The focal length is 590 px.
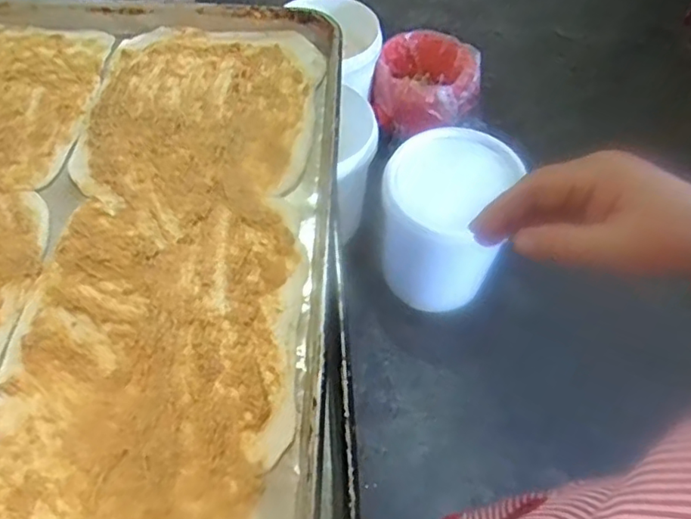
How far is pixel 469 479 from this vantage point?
4.242 ft

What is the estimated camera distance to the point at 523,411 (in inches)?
55.00

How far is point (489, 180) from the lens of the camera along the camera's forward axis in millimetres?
1293

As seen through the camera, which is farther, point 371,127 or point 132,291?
point 371,127

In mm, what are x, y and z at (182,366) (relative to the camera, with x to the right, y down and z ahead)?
(-100, 66, 360)

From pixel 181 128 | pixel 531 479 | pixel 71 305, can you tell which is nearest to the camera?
pixel 71 305

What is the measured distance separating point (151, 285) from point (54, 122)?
0.19m

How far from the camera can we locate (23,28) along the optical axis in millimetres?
537

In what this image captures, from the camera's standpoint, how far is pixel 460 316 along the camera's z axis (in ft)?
4.95

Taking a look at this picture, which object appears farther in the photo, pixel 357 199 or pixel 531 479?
pixel 357 199

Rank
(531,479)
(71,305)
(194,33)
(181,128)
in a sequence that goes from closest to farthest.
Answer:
(71,305) < (181,128) < (194,33) < (531,479)

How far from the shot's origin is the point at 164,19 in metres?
0.54

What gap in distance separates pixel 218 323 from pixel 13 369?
127 mm

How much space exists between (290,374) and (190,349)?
6.5 centimetres

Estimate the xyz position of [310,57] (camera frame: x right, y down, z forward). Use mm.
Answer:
(-32, -182, 525)

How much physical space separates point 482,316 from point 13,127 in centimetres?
119.4

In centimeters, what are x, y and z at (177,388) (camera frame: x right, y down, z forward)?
(-10.2, 7.8, 35.4)

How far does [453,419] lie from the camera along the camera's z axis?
1378 millimetres

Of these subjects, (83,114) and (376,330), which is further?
(376,330)

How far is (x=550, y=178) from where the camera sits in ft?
1.10

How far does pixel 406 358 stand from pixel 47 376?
46.06 inches

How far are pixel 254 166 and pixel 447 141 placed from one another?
94.3 cm

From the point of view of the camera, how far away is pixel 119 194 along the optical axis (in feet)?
1.43
